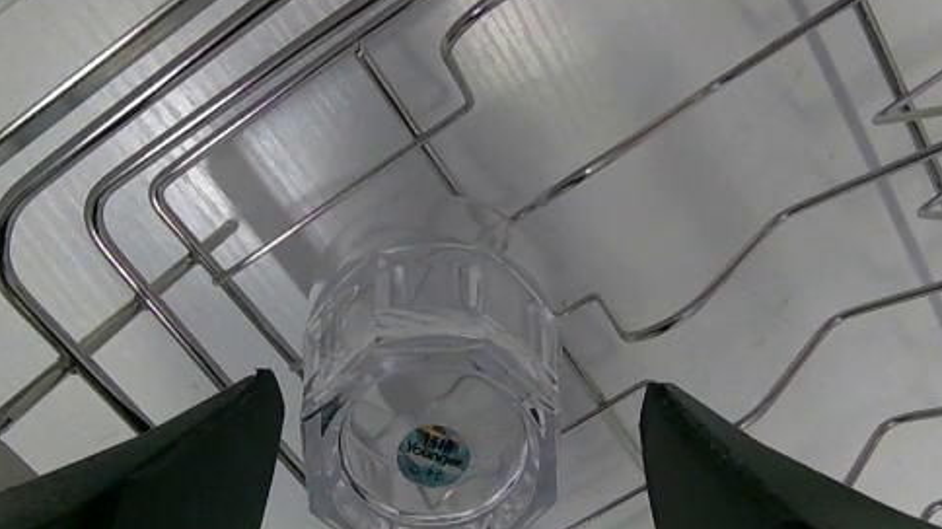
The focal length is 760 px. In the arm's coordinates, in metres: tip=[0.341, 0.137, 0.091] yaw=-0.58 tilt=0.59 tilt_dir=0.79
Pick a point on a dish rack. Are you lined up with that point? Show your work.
Dish rack: pixel (559, 28)
Spot straight below the gripper: (459, 394)
Gap right in the image ≈ 0.034 m
Gap up in the image ≈ 0.071 m
Image right, in the arm's axes = (cos(yaw), sin(yaw)) = (cos(-0.58), sin(-0.58)) = (0.836, -0.548)
Image up, in the arm's axes = (-sin(yaw), cos(yaw)) = (0.548, 0.836)
Move = gap right · image right + gap up · image up = 0.034 · (0.836, -0.548) + 0.071 · (0.548, 0.836) = (0.067, 0.041) m
Goal = tip + move = (0.341, 0.137) + (0.067, 0.041) = (0.408, 0.178) m
Length of the move = √(0.067² + 0.041²) = 0.079 m
Lined up (within 0.02 m)? 0.079 ≥ 0.02, so no
